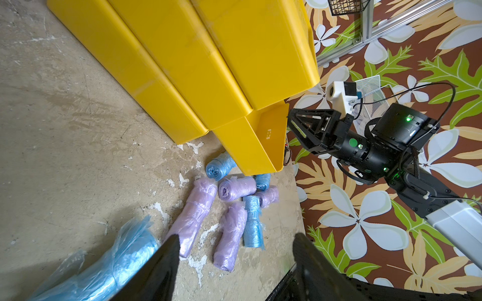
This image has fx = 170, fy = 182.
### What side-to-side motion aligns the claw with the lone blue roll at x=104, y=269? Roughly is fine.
It comes to 5 in to the left.

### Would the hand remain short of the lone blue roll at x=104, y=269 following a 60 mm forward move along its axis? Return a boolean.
false

